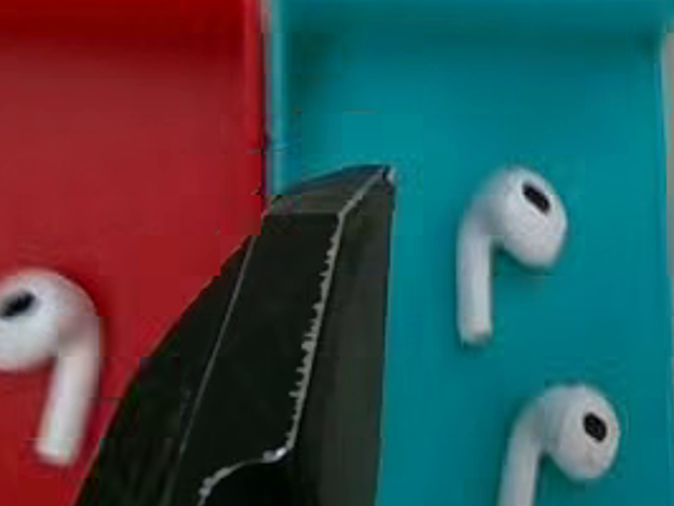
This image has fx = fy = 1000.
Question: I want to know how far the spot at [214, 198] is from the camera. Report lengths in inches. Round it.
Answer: 7

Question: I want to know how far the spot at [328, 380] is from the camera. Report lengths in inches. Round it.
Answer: 3

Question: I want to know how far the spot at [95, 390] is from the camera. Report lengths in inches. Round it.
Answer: 7

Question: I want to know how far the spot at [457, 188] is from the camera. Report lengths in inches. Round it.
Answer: 7

